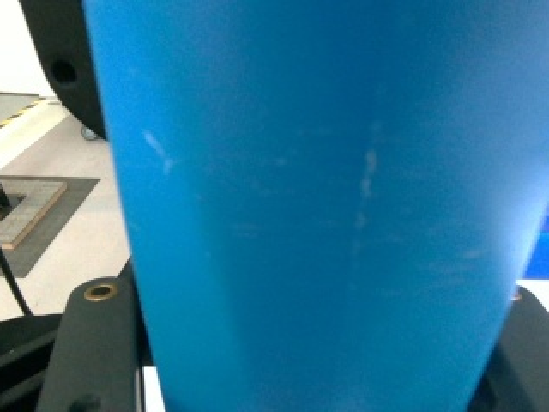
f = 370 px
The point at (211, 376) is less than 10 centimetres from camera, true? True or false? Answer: True.
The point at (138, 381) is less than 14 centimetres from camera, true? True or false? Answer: True.
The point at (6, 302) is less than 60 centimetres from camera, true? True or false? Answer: False.
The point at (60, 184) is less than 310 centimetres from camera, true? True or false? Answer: True.
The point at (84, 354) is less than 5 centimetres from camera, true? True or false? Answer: False.
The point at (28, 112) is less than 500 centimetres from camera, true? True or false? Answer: True.
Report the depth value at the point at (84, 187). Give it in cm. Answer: Approximately 157.0 centimetres.
